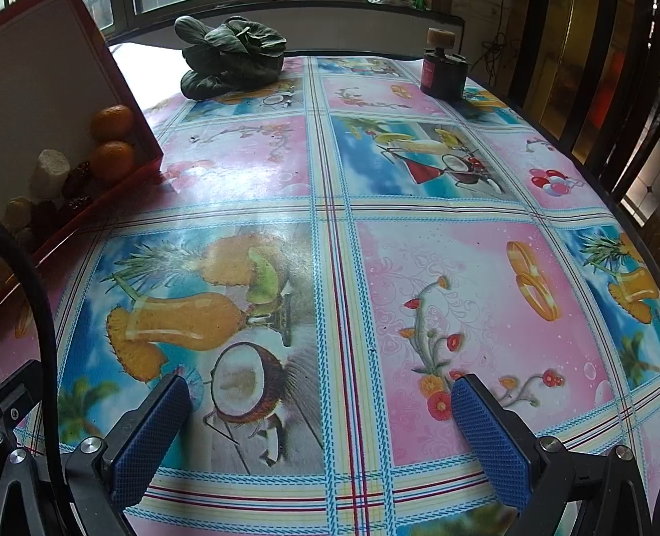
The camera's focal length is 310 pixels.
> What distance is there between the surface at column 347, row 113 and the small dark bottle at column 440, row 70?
0.152 m.
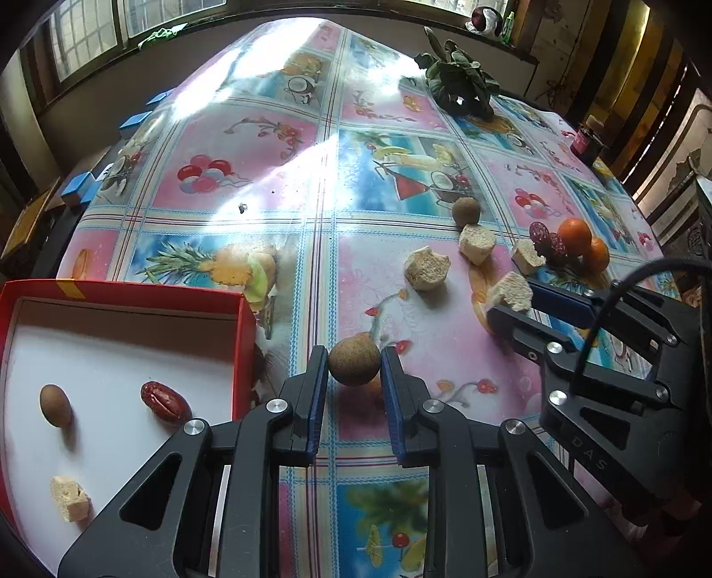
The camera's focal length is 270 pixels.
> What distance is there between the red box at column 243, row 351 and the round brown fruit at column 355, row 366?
0.049 m.
